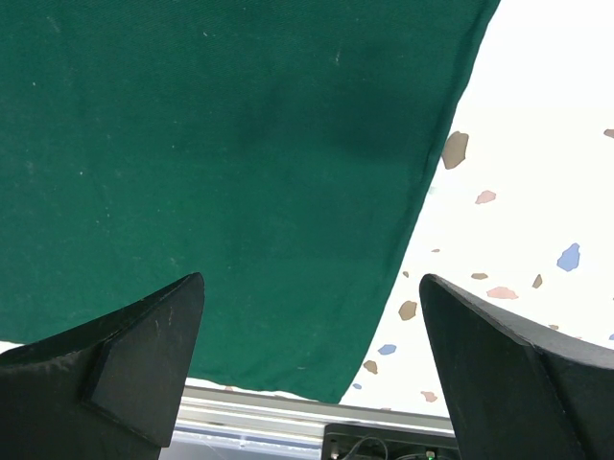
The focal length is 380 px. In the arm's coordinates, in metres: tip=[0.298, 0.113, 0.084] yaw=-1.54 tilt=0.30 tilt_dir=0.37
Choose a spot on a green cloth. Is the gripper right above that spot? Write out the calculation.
Green cloth: pixel (250, 144)
Where the gripper would land: (326, 196)
Gap right in the image ≈ -0.039 m
Gap up in the image ≈ 0.029 m
Image right, in the arm's axes = (cos(yaw), sin(yaw)) = (cos(-1.54), sin(-1.54)) = (0.031, -1.000)
Image up, in the arm's axes = (-sin(yaw), cos(yaw)) = (1.000, 0.031)
Move = gap right × image right + gap up × image up = -0.039 × (0.031, -1.000) + 0.029 × (1.000, 0.031) = (0.028, 0.040) m
Target = tip + move = (0.298, 0.113) + (0.028, 0.040) = (0.326, 0.153) m
Length of the move = √(0.028² + 0.040²) = 0.049 m
Lined up (within 0.02 m)? 0.049 ≥ 0.02, so no
